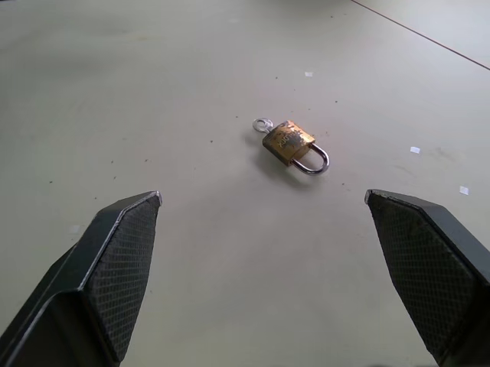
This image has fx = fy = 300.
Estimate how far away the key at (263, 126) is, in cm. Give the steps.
Real size ≈ 1.4 cm
Endpoints: (253, 126), (272, 126)
Size in pixels = 272 − 253 = 19 px
Depth = focal length × real size ÷ size in pixels = 300 × 1.4 ÷ 19 = 22.1 cm
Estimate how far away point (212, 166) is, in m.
0.192
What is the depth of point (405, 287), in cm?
7.9
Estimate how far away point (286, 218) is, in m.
0.168
